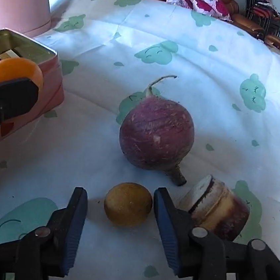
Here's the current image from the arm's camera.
- Give me the width of the small brown fruit at pixel (128, 204), please. Roughly is fine.
- Approx. 1 inch.
- Depth reading at the small brown fruit at pixel (128, 204)? Roughly is fine.
- Approx. 4 inches.
